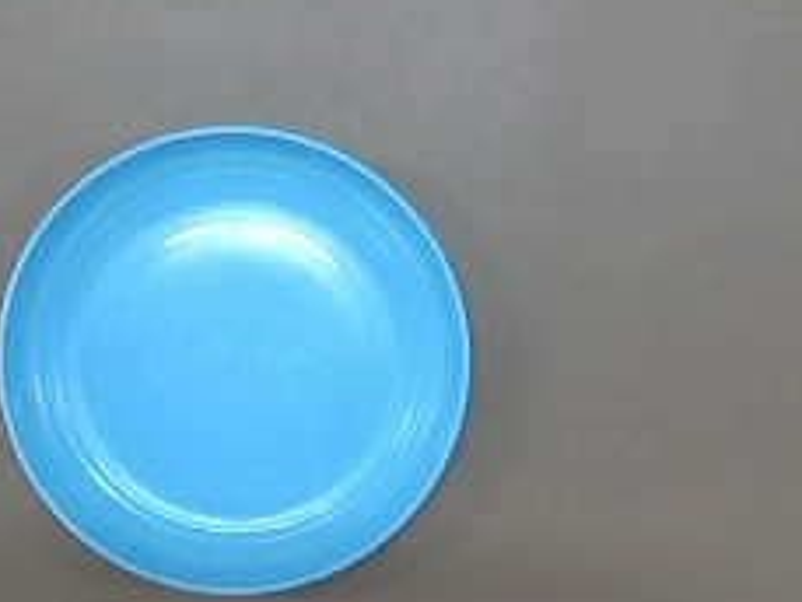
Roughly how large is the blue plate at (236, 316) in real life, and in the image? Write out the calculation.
Actual span ≈ 19.8 cm
Edge pixels: (234, 127), (234, 593)
Span in the image = 593 - 127 = 466 px
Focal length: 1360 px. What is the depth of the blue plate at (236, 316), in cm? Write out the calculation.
Depth = focal length * actual span / span in the image = 1360 * 19.8 / 466 = 57.8 cm
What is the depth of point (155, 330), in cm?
58.6
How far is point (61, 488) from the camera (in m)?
0.58
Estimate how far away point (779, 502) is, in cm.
61.2
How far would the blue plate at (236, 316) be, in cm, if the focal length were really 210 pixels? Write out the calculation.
Depth = focal length * actual span / span in the image = 210 * 19.8 / 466 = 8.9 cm
